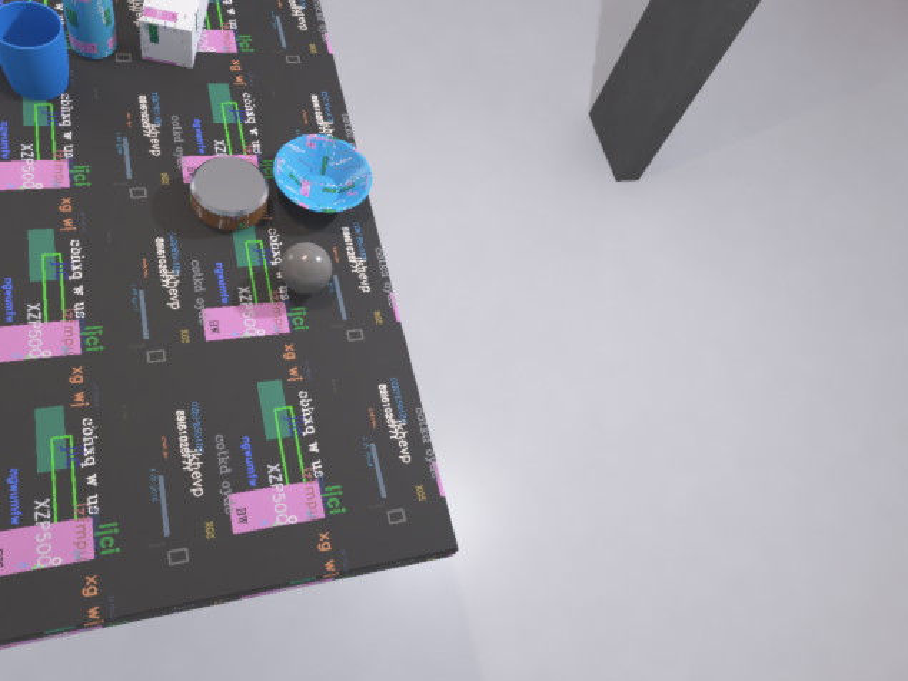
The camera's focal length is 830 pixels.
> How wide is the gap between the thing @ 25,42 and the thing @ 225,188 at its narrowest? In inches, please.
roughly 8 inches
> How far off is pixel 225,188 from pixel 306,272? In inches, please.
roughly 6 inches
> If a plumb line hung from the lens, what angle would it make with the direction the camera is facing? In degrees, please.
roughly 32 deg
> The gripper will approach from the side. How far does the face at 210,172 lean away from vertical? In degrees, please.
roughly 90 deg
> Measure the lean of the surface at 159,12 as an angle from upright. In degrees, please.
roughly 90 deg
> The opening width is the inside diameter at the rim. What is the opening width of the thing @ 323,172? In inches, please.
roughly 4 inches
